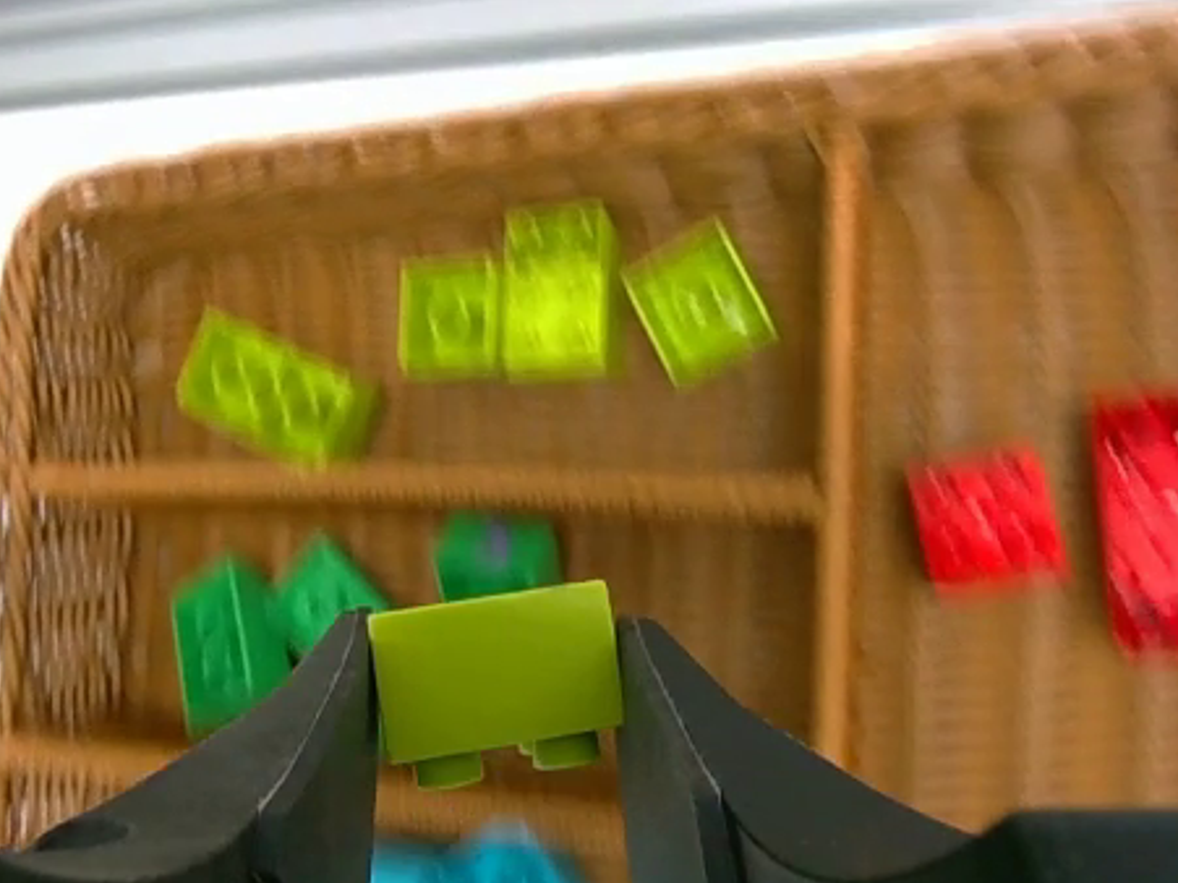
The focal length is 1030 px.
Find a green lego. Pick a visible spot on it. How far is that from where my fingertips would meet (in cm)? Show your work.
Where the fingertips would meet: pixel (501, 640), depth ≈ 14.9 cm
Green lego: pixel (492, 672), depth ≈ 13.3 cm
Forward = object depth − fingertip depth = 13.3 − 14.9 = -1.6 cm
Right of the fingertips ≈ -0.1 cm
Down from the fingertips ≈ 0.2 cm
Total distance = √(forward² + right² + down²) = √((-1.6)² + (-0.1)² + 0.2²) = 1.6 cm
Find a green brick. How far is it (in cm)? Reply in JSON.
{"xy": [231, 649], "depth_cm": 33.3}
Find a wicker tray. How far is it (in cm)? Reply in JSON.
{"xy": [999, 231], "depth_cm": 27.4}
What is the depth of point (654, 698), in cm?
11.0
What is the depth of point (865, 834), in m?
0.07
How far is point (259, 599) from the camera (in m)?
0.34
